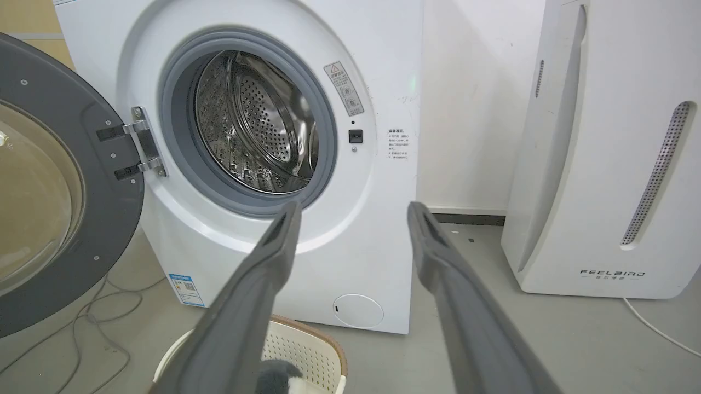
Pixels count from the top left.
Looking through the camera, the machine at (x=356, y=192) is about 478 mm away.
The camera sees the white FEELBAIRD appliance at (x=607, y=164) at a depth of 490 mm.
Straight-line distance, the machine at (x=356, y=192) to the white FEELBAIRD appliance at (x=607, y=164): 479 mm.
Comparing the surface at (x=47, y=144) and the surface at (x=620, y=237), the smaller distance from the camera belongs to the surface at (x=47, y=144).
In this photo, of the surface at (x=634, y=294) and the surface at (x=179, y=54), the more distant one is the surface at (x=634, y=294).
